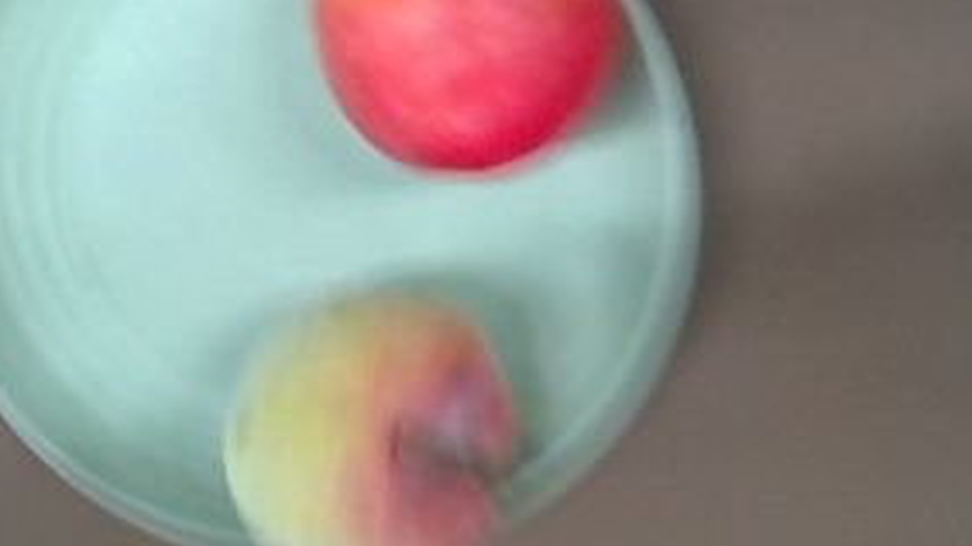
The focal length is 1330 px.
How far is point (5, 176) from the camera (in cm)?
41.2
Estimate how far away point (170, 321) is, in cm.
41.8
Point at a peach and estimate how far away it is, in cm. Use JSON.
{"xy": [376, 413], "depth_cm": 37.0}
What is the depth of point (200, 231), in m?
0.413
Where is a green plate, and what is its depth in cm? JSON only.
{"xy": [145, 176], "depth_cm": 41.2}
